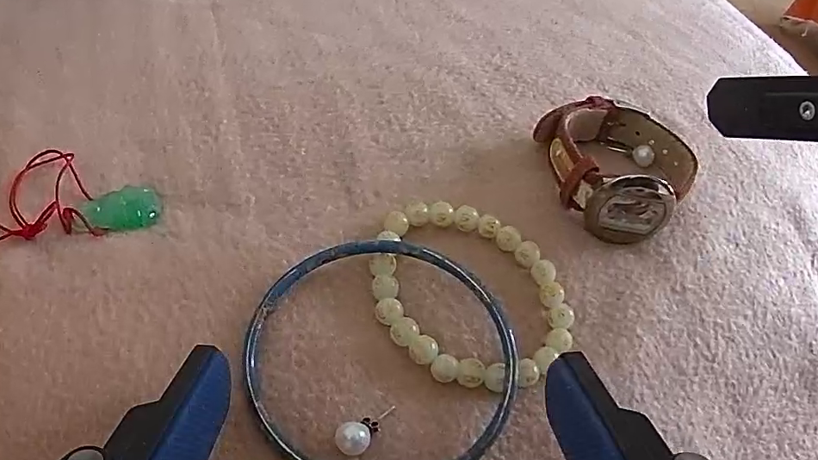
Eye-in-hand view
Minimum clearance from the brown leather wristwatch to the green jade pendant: 13.2 centimetres
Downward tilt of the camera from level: 51 degrees
